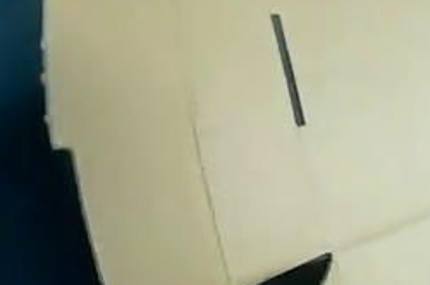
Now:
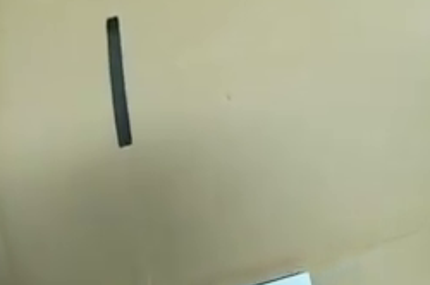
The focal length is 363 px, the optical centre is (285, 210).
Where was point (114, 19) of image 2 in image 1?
[276, 16]
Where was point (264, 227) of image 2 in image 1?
[386, 195]
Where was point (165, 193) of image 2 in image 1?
[331, 168]
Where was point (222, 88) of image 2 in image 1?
[357, 90]
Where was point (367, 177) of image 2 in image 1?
out of view
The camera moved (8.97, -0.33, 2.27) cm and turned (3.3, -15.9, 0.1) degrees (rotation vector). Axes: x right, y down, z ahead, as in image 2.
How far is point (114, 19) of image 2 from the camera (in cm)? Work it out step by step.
Same point in image 1: (276, 16)
Lens distortion: too large to triangulate
Depth by eye ≈ 10.3 cm
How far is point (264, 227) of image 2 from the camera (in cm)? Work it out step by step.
Same point in image 1: (386, 195)
Lens distortion: small
Without the rotation = (386, 195) rotated by (-3.3, 15.9, -0.1) degrees = (507, 215)
Parallax in x = 507 − 264 = 243 px
Pixels from centre = 507 − 285 = 222 px
Depth = (focal length × move right − pixels from centre × move ahead) ÷ parallax = (363 × 8.97 − 222 × 2.27) ÷ 243 = (3256.11 − 503.94) ÷ 243 = 2752.17 ÷ 243 = 11.3 cm
